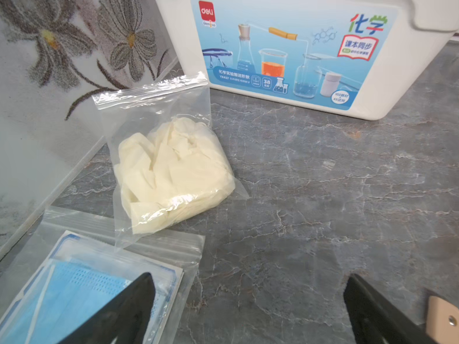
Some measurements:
<question>In the wrist-mounted camera's frame, is an up or a down shift needed to point at the peach fruit knife at x=445, y=322?</question>
<answer>Down.</answer>
<question>what sideways move puts the gripper in line with the peach fruit knife at x=445, y=322? [cm] A rough figure will do.</question>
<answer>Right: 15 centimeters.</answer>
<question>i need the depth for the peach fruit knife at x=445, y=322
[cm] A rough figure will do.</question>
<answer>14 centimeters.</answer>
